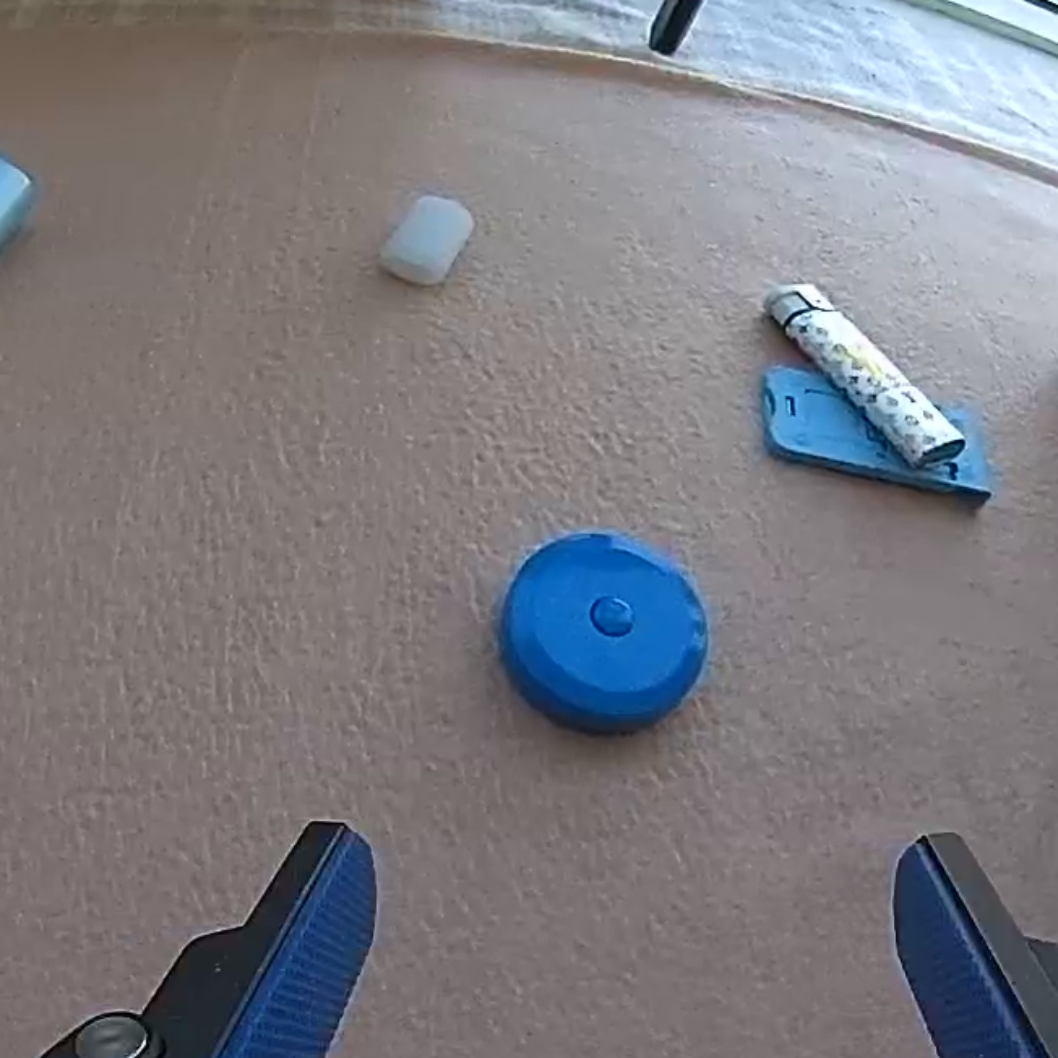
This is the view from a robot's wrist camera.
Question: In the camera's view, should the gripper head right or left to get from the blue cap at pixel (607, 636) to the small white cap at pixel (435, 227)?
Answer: left

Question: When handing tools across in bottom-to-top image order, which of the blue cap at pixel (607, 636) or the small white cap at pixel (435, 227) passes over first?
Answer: the blue cap

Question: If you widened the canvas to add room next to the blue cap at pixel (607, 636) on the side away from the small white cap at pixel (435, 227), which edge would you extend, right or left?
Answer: right

